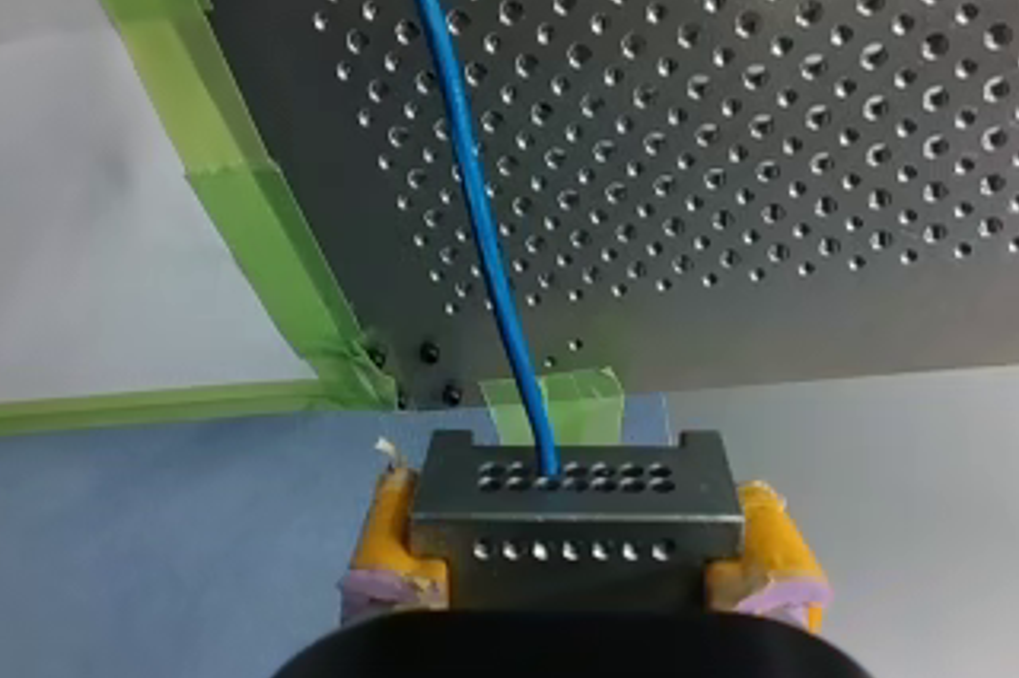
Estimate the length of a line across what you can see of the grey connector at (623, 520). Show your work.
Actual span ≈ 4.0 cm
Edges: (412, 520), (743, 520)
Span in pixels = 743 - 412 = 331 px
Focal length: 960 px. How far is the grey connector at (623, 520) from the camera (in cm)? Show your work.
Depth = focal length · actual span / span in pixels = 960 · 4.0 / 331 = 11.6 cm
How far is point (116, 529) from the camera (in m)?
0.652
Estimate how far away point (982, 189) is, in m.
0.364
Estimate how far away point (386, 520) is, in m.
0.122
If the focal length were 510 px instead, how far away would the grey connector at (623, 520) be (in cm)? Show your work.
Depth = focal length · actual span / span in pixels = 510 · 4.0 / 331 = 6.2 cm
